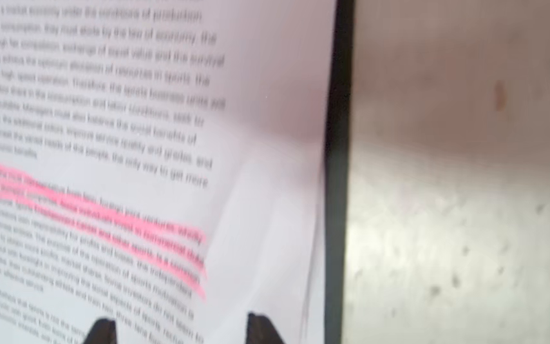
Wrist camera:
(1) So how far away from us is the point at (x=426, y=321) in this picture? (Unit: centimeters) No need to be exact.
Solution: 15 cm
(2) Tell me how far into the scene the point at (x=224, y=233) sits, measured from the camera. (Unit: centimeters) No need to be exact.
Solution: 16 cm
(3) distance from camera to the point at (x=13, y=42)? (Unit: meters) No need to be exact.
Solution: 0.16 m
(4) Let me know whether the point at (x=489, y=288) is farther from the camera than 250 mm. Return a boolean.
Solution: false
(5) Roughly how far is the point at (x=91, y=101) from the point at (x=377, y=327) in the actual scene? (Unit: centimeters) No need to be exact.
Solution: 12 cm
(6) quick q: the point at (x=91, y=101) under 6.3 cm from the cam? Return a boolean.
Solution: false
